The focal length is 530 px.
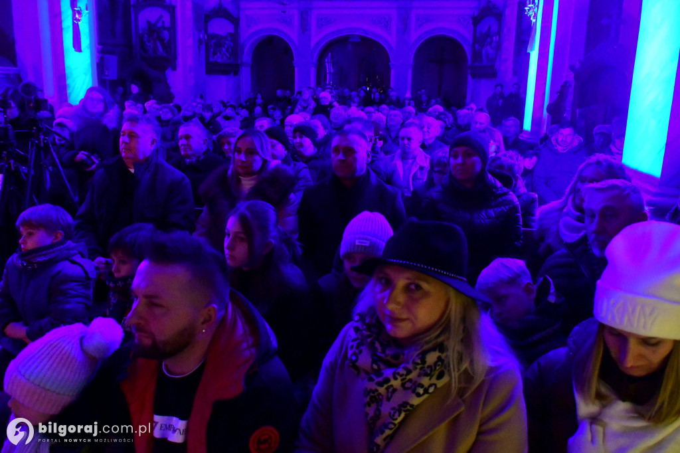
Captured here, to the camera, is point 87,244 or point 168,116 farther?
point 168,116

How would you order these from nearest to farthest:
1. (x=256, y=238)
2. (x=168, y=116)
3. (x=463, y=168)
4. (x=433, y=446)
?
(x=433, y=446)
(x=256, y=238)
(x=463, y=168)
(x=168, y=116)

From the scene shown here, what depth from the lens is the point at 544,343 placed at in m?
1.87

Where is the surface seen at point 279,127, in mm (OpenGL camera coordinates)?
(-505, 820, -4383)

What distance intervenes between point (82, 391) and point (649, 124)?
456 centimetres

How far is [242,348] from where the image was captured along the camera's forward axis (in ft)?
4.65

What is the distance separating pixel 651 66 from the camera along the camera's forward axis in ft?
14.3

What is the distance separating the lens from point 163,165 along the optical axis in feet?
10.2

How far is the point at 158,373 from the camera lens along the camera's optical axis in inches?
56.2

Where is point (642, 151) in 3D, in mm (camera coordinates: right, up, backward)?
(2575, 642, -4488)

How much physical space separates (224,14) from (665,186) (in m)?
18.3

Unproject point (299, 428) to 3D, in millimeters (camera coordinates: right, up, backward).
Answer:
(-118, -586, -1527)

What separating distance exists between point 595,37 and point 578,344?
8.24m

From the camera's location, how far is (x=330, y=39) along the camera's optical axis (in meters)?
20.8

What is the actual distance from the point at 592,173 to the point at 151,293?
7.78ft

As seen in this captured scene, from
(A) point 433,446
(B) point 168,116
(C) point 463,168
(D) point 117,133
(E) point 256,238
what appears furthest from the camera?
(B) point 168,116

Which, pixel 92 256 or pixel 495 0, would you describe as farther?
pixel 495 0

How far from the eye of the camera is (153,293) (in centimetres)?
137

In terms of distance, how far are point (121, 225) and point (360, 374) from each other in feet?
7.13

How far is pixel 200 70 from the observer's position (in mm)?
18750

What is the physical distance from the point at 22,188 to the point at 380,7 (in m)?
18.4

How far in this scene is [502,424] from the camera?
1287mm

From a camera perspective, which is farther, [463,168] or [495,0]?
[495,0]
